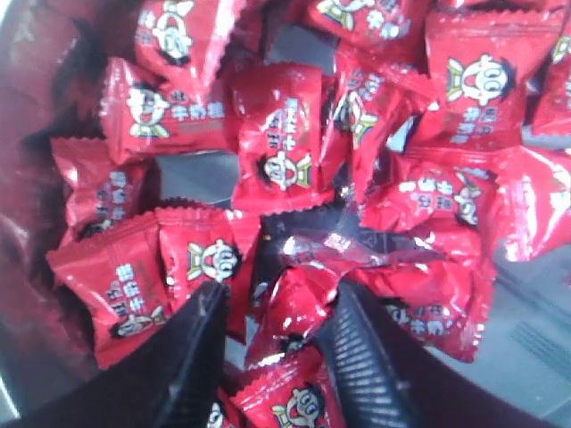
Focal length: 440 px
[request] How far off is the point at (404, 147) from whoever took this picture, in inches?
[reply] I'd say 5.0 in.
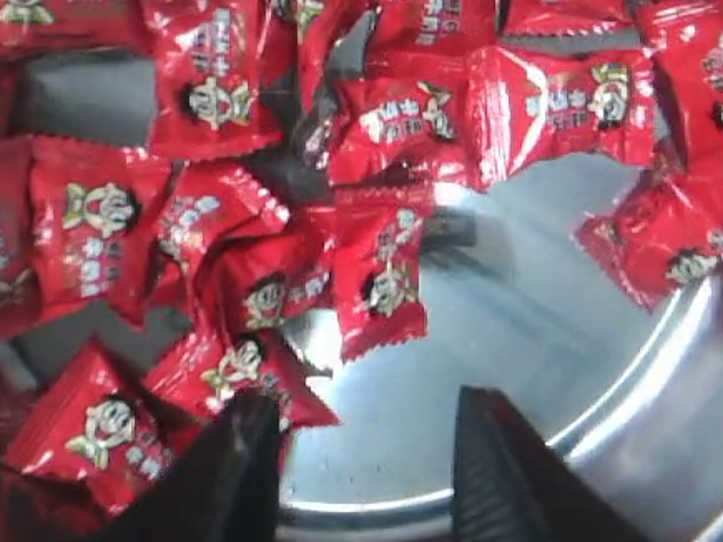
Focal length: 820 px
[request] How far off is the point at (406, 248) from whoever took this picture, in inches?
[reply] I'd say 7.4 in.
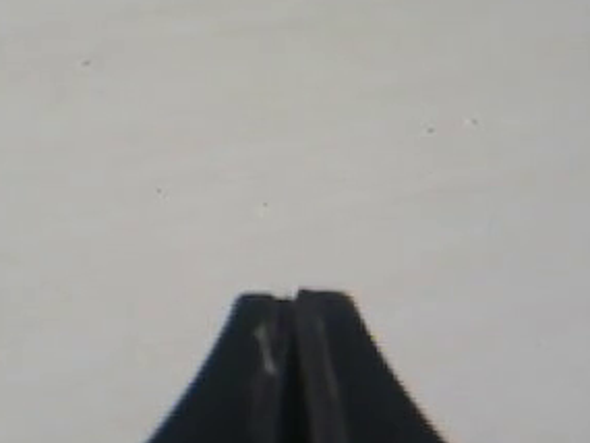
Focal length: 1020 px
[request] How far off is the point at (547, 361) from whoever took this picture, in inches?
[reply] I'd say 13.3 in.
